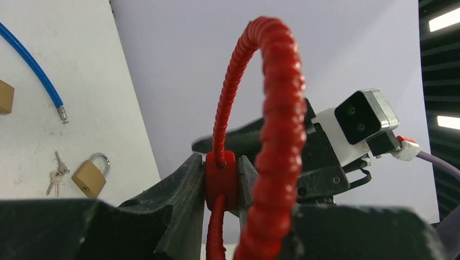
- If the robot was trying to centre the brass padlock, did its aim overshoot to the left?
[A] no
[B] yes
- A
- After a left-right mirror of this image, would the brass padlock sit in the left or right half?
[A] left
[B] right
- B
